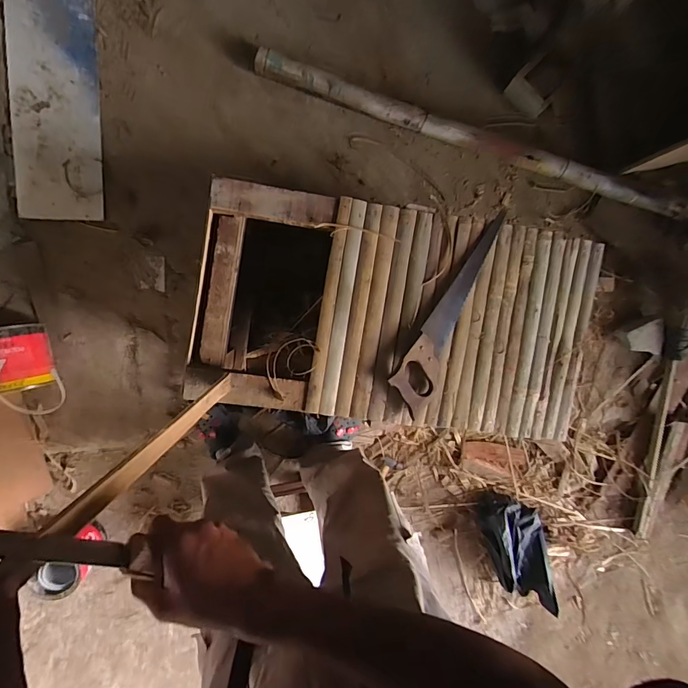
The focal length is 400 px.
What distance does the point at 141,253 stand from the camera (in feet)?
3.69

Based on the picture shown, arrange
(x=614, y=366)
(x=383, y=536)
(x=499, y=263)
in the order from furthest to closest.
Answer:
(x=614, y=366) > (x=499, y=263) > (x=383, y=536)

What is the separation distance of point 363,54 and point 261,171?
17.72 inches

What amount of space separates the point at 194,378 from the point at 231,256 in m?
0.24

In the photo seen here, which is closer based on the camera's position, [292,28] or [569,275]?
[569,275]

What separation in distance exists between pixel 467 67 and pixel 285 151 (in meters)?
0.59

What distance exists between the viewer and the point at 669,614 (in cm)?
152.1

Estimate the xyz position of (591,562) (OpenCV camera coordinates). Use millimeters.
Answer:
(876, 773, 1420)

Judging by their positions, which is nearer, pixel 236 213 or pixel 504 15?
pixel 236 213

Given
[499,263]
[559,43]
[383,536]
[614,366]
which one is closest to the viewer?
[383,536]

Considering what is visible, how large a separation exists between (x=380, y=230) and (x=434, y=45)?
78.7 centimetres

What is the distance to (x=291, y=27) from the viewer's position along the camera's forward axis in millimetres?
1149

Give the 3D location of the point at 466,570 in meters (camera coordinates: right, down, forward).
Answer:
(0.415, 0.767, 1.360)

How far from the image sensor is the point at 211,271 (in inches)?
30.13

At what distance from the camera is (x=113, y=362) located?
45.32 inches

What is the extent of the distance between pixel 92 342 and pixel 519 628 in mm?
1694

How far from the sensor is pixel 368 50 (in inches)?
45.57

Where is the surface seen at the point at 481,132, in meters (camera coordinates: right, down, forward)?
(0.416, -0.638, 1.211)

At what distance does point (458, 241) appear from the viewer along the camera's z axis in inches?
30.09

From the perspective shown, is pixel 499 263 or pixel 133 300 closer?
pixel 499 263

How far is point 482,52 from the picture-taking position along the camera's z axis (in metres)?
1.17

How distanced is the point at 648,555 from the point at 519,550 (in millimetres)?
593

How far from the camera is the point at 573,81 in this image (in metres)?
1.11
